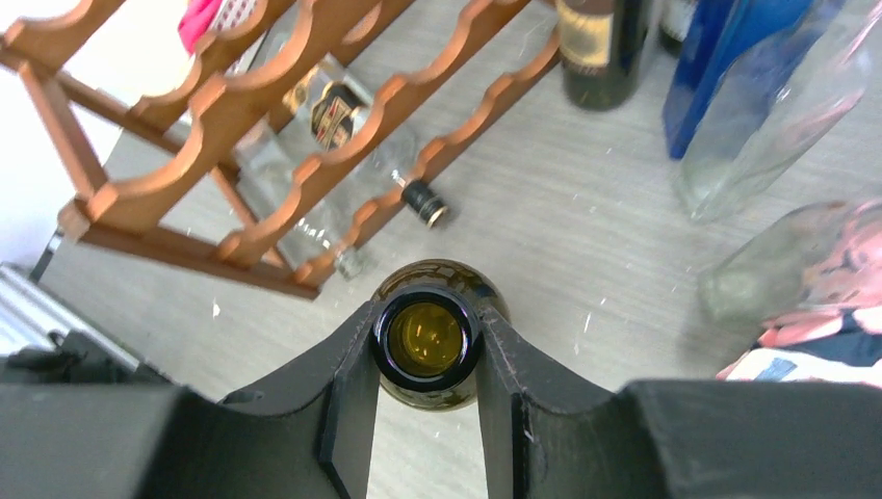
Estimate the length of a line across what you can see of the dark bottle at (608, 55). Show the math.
Actual size ≈ 6.9 cm
Edges: (561, 55), (640, 55)
Size in the image = 640 − 561 = 79 px
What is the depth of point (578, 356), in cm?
41.6
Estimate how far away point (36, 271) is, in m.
0.681
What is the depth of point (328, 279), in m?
0.514
